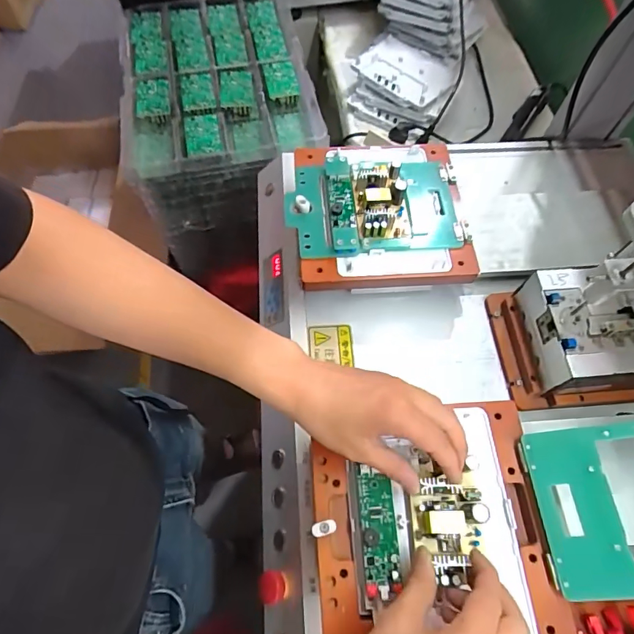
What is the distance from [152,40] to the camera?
2.934ft

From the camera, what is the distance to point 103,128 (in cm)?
145.7

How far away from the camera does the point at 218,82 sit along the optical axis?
0.85 m

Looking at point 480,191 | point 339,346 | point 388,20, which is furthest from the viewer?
point 388,20

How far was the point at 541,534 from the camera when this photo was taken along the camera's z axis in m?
0.37

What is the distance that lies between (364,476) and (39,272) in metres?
0.30

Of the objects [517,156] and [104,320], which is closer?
[104,320]

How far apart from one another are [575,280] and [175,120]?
2.358ft

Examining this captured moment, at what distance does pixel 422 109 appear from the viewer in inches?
32.88

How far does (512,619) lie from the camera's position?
0.30 metres

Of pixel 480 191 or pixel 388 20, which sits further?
pixel 388 20

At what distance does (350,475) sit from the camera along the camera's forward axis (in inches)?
15.45

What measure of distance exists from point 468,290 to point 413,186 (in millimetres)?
145

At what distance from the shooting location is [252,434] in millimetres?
1360

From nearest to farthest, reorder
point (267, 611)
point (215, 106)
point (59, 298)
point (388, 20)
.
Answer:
point (59, 298) → point (267, 611) → point (215, 106) → point (388, 20)

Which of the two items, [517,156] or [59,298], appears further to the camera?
[517,156]

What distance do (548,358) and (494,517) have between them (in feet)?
0.56

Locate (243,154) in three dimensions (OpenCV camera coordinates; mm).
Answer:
(-129, -285, 767)

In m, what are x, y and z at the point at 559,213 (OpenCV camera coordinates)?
(0.317, -0.135, 0.572)

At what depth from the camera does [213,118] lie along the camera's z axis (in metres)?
0.80

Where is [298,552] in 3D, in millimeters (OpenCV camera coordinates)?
(-19, 234, 435)

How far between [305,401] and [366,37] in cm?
97.5

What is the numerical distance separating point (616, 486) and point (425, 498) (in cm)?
19.9
